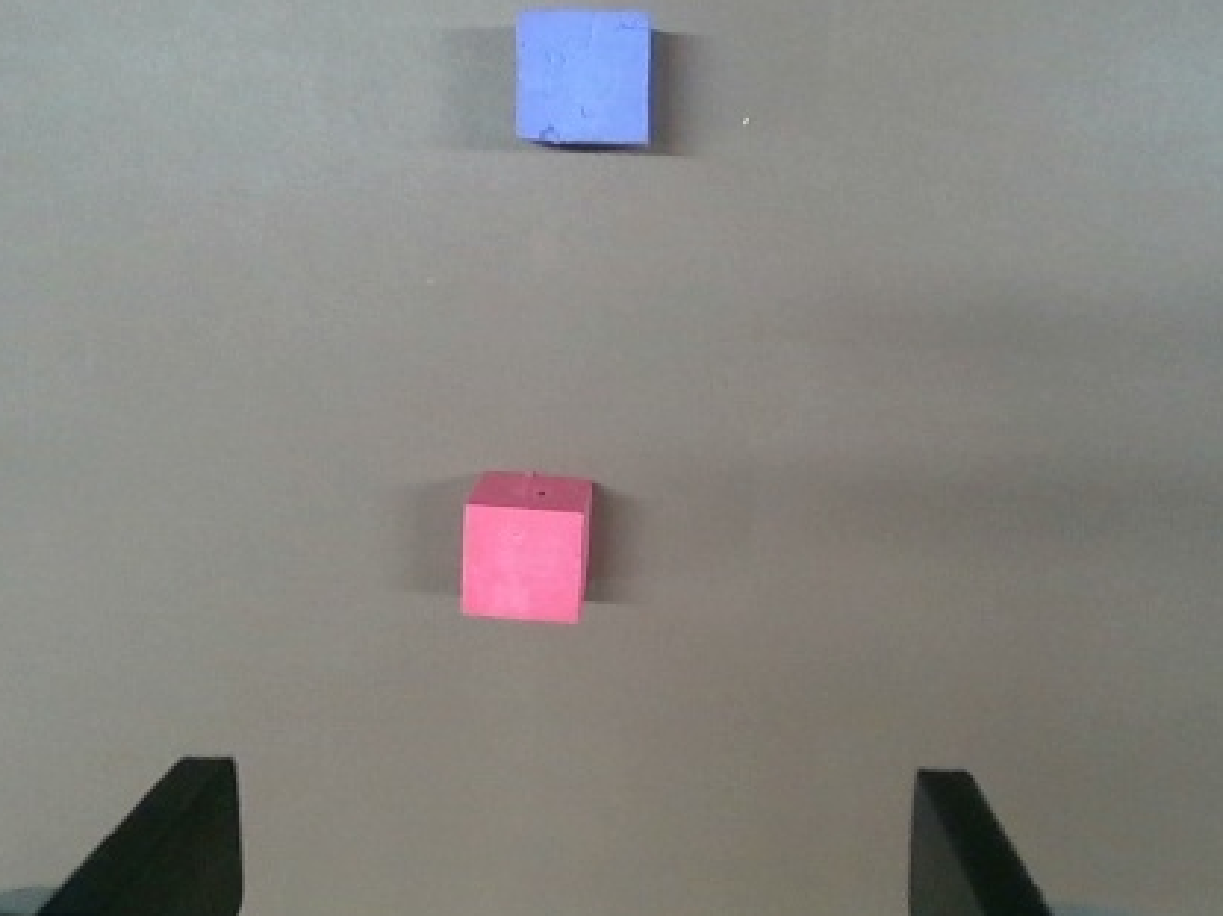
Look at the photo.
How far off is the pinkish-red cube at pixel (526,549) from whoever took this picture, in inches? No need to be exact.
Approximately 23in

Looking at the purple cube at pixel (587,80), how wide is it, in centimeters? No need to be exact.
Approximately 7cm

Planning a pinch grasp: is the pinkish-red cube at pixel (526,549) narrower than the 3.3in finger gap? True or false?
True

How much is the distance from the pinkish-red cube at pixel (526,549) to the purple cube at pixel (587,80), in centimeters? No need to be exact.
Approximately 23cm

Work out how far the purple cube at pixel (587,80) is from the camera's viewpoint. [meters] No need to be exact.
Approximately 0.53m

